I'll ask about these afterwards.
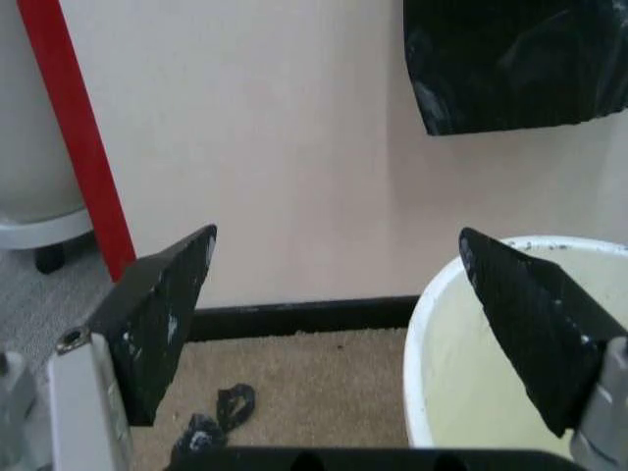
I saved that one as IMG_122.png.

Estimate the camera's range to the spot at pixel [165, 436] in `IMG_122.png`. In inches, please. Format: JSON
{"value_in": 18.1}

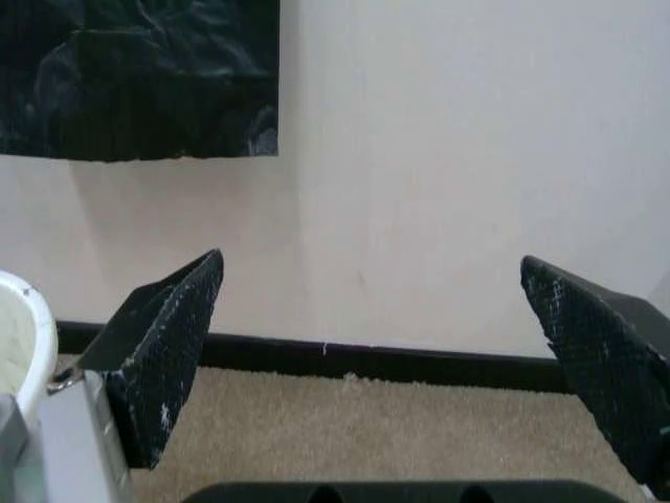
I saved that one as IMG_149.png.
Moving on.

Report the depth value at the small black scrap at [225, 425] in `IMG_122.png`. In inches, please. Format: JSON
{"value_in": 18.3}

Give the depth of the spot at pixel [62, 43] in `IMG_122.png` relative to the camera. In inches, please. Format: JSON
{"value_in": 21.1}

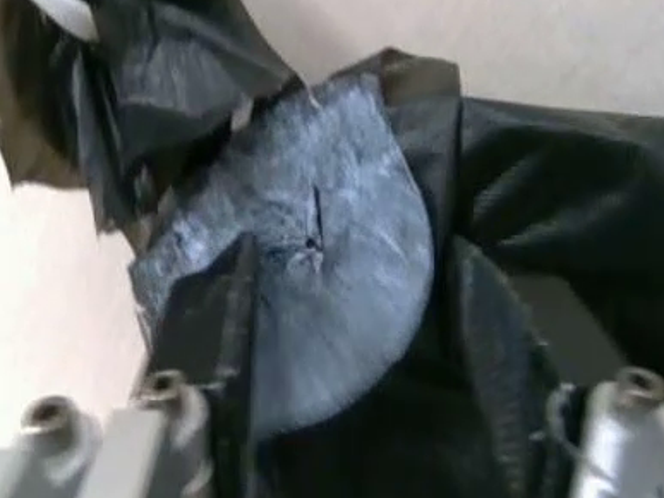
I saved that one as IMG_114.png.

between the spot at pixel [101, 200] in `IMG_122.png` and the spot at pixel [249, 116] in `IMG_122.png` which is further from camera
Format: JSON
{"value": "spot at pixel [101, 200] in `IMG_122.png`"}

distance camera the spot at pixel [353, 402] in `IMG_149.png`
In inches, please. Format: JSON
{"value_in": 20.7}

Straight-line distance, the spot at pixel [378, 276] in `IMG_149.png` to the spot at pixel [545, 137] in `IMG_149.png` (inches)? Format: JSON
{"value_in": 9.7}

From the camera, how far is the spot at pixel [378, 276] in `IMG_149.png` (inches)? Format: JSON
{"value_in": 19.3}

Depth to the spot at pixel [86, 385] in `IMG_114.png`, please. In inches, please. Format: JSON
{"value_in": 8.7}

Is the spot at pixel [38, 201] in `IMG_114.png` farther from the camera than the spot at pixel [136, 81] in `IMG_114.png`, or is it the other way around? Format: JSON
{"value": "spot at pixel [38, 201] in `IMG_114.png`"}

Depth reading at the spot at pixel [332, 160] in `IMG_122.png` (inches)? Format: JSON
{"value_in": 17.9}

